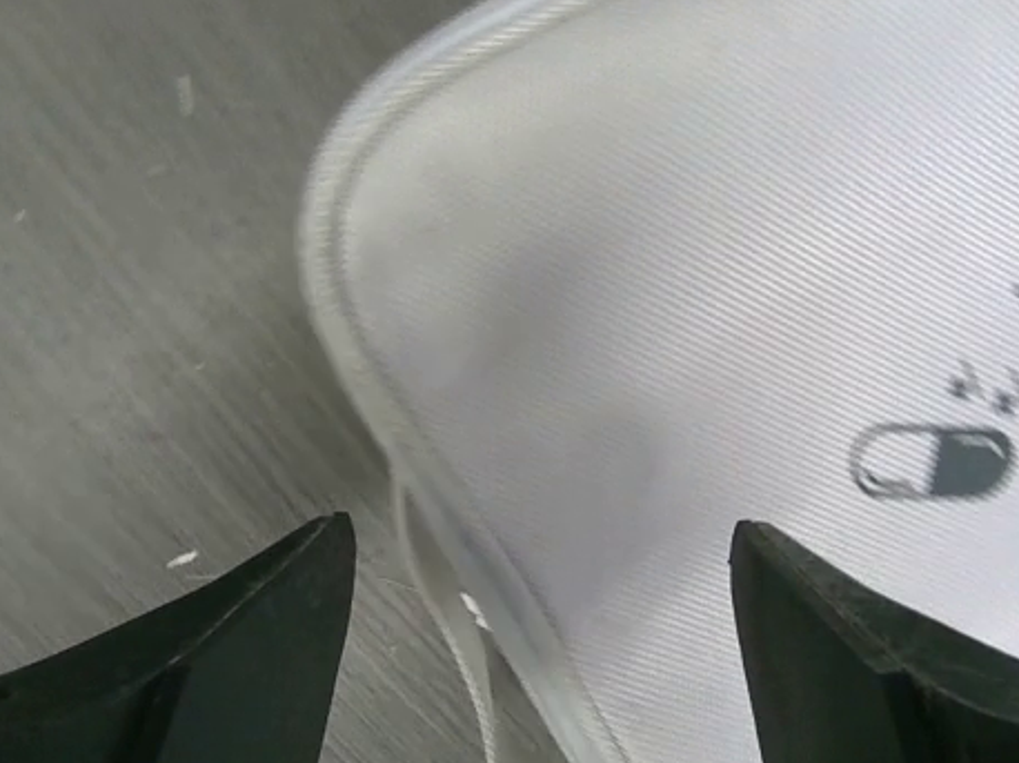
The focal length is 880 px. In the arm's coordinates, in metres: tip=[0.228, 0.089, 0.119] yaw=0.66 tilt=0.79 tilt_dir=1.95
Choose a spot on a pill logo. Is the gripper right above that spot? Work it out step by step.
Pill logo: pixel (904, 461)
Spot straight below the gripper: (506, 506)
Offset right in the picture ≈ 0.089 m
Offset up in the picture ≈ 0.007 m
Picture right, in the arm's axes = (cos(yaw), sin(yaw)) = (cos(0.66), sin(0.66)) = (0.790, 0.613)
Picture up, in the arm's axes = (-sin(yaw), cos(yaw)) = (-0.613, 0.790)
Move = offset right * picture right + offset up * picture up = 0.089 * (0.790, 0.613) + 0.007 * (-0.613, 0.790) = (0.066, 0.060) m
Target = tip + move = (0.228, 0.089) + (0.066, 0.060) = (0.294, 0.149) m
Distance to move = sqrt(0.066^2 + 0.060^2) = 0.089 m
Lined up (within 0.02 m)? 0.089 >= 0.02, so no
